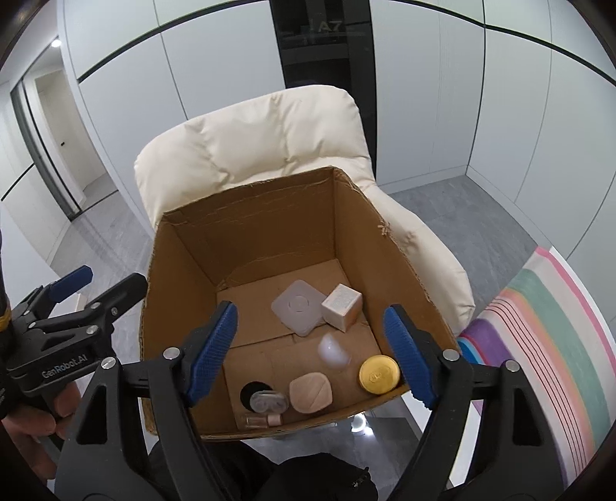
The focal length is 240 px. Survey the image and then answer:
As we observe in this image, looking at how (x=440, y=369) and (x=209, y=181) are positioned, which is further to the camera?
(x=209, y=181)

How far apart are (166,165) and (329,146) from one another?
13.54 inches

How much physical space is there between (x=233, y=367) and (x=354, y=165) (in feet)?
1.502

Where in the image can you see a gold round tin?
(379, 374)

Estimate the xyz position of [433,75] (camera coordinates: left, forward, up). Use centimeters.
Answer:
(-58.5, 78.7, 78.3)

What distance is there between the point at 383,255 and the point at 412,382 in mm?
202

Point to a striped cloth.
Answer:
(539, 346)

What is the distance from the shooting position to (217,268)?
0.427 meters

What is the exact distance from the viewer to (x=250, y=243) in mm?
410

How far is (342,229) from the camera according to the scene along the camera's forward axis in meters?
0.392

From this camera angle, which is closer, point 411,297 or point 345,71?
point 411,297

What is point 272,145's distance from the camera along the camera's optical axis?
1.560ft

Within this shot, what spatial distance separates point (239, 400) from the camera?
12.32 inches

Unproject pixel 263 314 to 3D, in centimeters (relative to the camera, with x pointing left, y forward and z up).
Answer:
(8.4, 42.2, -13.1)

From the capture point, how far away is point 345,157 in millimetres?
482

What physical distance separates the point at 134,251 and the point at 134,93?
41.66 inches

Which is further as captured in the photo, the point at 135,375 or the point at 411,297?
the point at 411,297

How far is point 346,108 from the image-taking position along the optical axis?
444mm

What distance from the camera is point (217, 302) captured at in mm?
443
